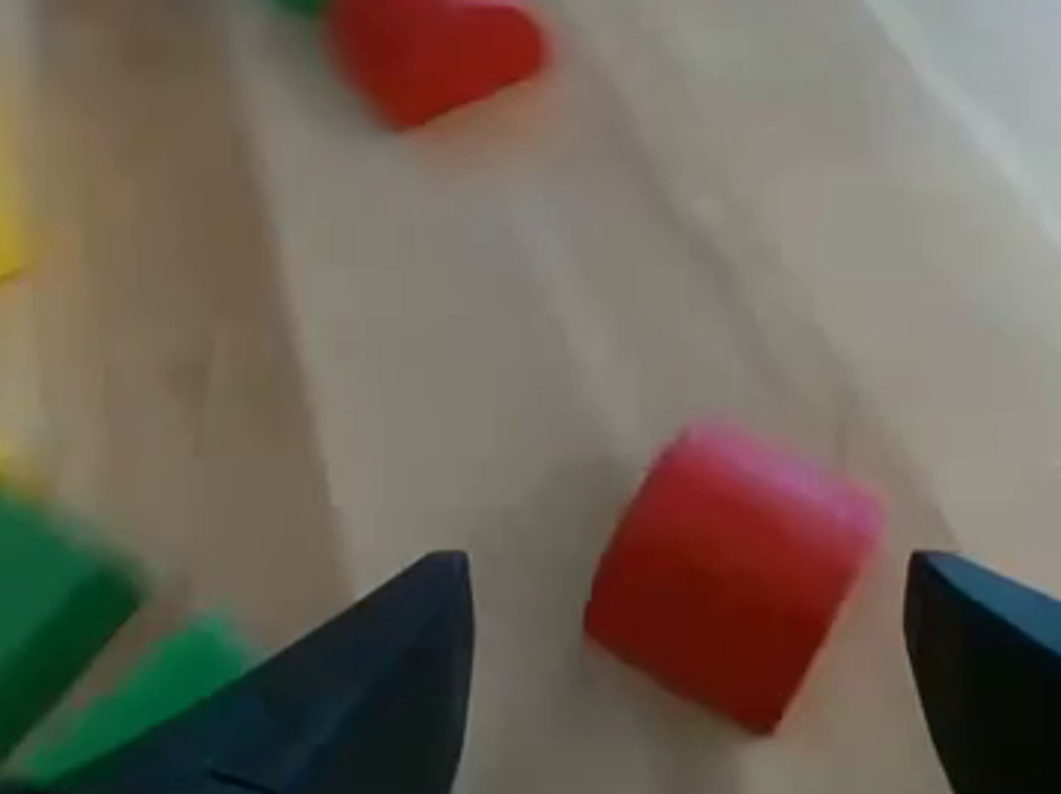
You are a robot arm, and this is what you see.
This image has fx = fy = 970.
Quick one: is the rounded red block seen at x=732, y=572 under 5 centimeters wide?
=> yep
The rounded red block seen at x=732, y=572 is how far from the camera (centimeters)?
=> 12.2 centimeters
